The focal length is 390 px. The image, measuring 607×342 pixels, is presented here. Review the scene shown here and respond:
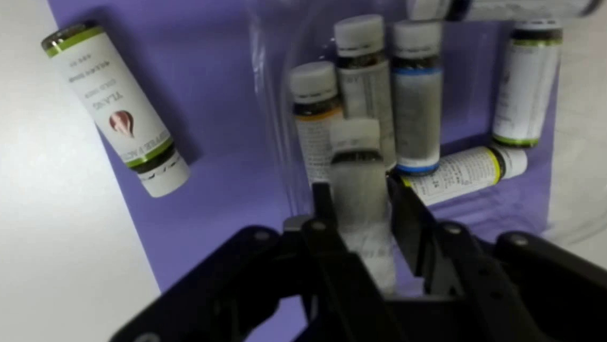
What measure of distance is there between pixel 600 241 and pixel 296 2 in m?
0.292

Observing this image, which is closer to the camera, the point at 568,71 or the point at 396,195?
the point at 396,195

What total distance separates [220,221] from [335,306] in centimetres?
14.1

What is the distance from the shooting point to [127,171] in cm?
19.2

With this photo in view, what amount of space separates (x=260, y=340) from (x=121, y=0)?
0.210 m

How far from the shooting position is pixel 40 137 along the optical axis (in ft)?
0.579

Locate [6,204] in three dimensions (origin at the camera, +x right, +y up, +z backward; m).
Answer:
(-0.141, -0.016, -0.182)

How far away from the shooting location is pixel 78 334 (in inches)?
8.47

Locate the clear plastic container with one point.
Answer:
(264, 87)

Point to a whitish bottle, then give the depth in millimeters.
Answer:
(358,173), 161 millimeters

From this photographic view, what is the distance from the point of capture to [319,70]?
169 millimetres

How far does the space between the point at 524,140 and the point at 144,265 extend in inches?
8.72

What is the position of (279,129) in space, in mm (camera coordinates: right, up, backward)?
(-13, 22, -206)

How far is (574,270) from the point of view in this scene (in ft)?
0.352

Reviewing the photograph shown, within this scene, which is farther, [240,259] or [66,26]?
[66,26]

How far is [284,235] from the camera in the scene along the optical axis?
0.132 metres

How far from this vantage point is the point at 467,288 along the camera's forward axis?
93mm

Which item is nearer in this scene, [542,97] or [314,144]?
[314,144]

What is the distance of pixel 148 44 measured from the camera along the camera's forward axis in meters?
0.175
